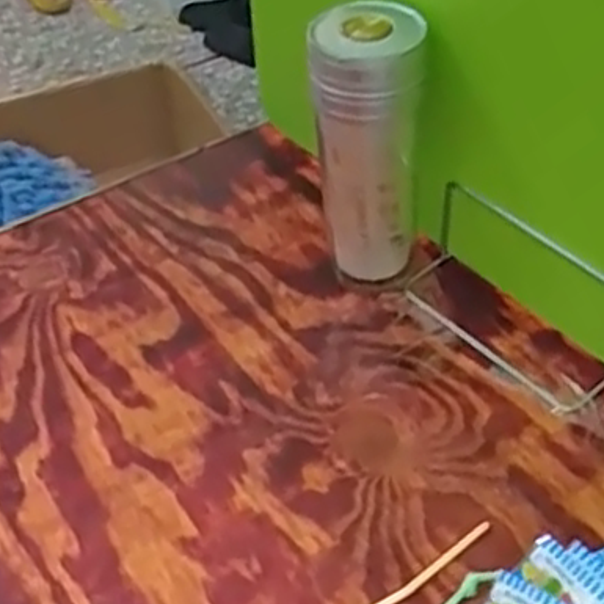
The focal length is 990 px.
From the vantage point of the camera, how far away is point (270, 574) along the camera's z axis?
0.533m

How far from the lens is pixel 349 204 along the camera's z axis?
2.059 ft

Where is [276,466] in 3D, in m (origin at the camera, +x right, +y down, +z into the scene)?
(-0.014, 0.095, 0.582)

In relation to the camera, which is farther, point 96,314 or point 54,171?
point 54,171

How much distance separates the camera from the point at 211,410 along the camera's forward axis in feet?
2.008

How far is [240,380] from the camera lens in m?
0.626

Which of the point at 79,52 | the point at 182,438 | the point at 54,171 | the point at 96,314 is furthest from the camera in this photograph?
the point at 79,52

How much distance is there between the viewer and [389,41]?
556mm

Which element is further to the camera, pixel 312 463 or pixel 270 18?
pixel 270 18

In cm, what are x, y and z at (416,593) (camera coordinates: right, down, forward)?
(6.0, 15.2, 52.3)

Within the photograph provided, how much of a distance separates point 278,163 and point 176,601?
0.365 metres

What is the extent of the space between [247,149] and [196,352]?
0.717 feet

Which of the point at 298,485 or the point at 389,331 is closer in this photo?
the point at 298,485

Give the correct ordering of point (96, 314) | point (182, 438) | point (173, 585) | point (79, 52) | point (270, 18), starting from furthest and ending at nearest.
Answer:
point (79, 52) > point (270, 18) > point (96, 314) > point (182, 438) > point (173, 585)

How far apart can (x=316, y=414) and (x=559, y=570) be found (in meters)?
0.183

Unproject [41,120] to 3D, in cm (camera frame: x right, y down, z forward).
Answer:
(-30.7, -21.5, 117.7)

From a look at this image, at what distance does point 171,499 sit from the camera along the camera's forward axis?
571 millimetres

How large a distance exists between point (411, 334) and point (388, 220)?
7.9 centimetres

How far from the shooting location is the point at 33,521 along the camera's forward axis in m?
0.561

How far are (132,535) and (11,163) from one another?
2.407 ft

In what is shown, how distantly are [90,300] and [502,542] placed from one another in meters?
0.314

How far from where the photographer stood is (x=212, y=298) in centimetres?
67.9

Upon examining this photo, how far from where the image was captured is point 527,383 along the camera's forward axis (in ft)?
2.032
